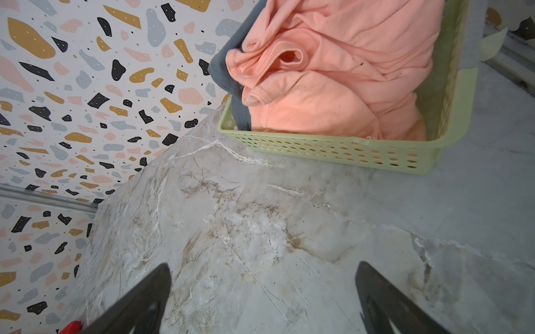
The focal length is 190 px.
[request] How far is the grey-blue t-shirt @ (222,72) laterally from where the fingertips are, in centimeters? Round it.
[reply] Left: 5 cm
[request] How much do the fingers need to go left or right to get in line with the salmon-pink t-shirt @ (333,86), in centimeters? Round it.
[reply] Right: 8 cm
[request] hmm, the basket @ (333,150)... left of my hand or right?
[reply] Right
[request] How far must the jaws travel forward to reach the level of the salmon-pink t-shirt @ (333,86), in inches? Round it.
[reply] Approximately 6 in
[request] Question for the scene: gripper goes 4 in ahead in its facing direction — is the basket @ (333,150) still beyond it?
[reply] Yes
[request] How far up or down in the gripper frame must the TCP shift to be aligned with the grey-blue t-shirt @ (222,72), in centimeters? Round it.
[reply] Up: 8 cm
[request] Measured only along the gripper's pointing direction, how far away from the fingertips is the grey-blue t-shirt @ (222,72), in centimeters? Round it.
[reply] Approximately 19 cm
